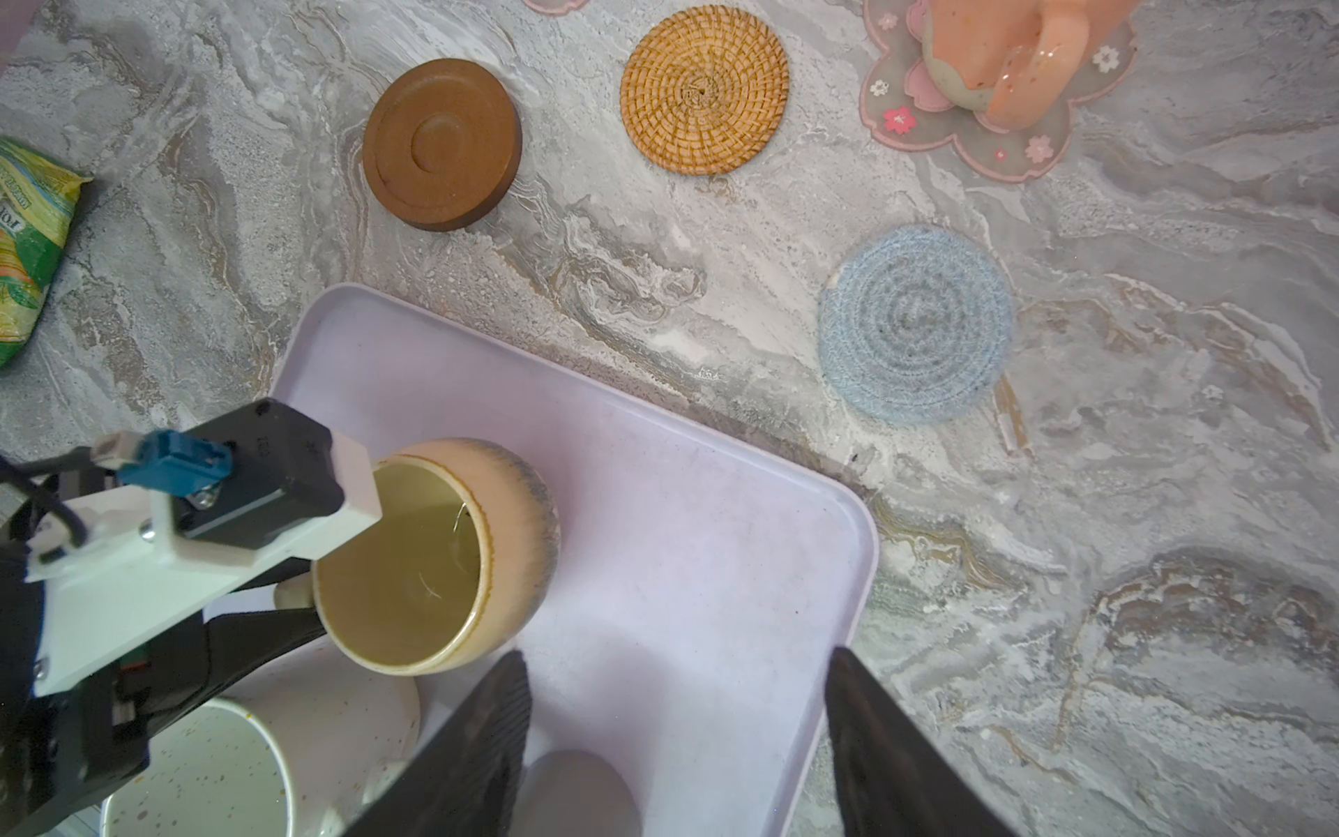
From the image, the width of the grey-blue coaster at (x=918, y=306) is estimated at 104 millimetres.
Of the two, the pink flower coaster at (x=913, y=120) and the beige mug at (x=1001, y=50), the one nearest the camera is the beige mug.
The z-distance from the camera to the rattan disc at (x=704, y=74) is 301 millimetres.
